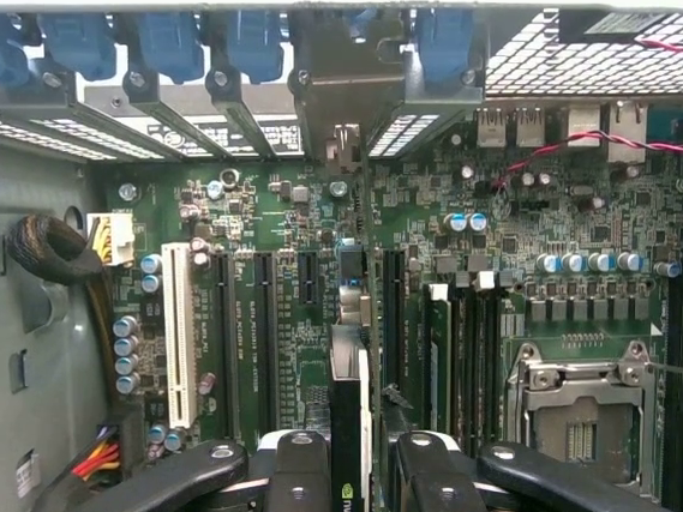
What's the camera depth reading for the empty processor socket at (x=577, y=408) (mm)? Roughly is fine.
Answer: Approx. 237 millimeters.
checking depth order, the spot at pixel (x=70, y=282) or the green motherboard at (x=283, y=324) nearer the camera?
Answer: The spot at pixel (x=70, y=282).
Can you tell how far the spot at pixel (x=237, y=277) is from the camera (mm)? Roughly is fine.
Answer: Approx. 227 millimeters.
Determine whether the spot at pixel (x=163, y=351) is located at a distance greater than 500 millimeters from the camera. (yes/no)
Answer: No.
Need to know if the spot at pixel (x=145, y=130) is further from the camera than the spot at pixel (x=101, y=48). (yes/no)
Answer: Yes.
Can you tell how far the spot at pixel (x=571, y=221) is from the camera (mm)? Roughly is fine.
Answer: Approx. 232 millimeters.
